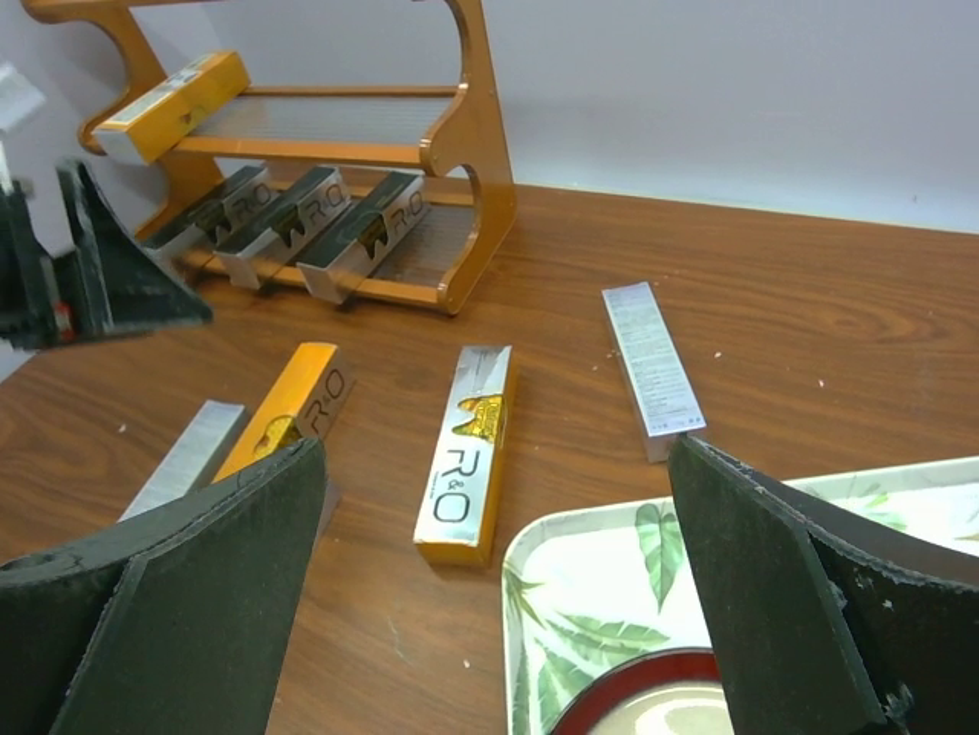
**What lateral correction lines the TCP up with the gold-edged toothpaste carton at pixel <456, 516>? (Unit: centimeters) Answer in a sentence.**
For the fingers to line up with the gold-edged toothpaste carton at pixel <456, 516>, the hand should shift 3.1 centimeters left.

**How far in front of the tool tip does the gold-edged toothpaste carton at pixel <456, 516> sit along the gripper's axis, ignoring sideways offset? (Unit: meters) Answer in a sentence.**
Depth-wise, along the approach, the gold-edged toothpaste carton at pixel <456, 516> lies in front of the fingers by 0.115 meters.

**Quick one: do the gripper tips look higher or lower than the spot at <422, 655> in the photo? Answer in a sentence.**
The gripper tips are higher in the photo.

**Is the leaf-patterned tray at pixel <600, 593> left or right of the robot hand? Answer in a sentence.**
The side of the gripper that the leaf-patterned tray at pixel <600, 593> is on is the right.

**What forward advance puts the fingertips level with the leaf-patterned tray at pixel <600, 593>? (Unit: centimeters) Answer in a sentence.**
Projected onto the approach axis, the distance from the fingertips to the leaf-patterned tray at pixel <600, 593> comes to 6.7 centimeters.

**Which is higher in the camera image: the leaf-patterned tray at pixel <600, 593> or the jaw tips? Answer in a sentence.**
In the camera image, the jaw tips appear higher than the leaf-patterned tray at pixel <600, 593>.

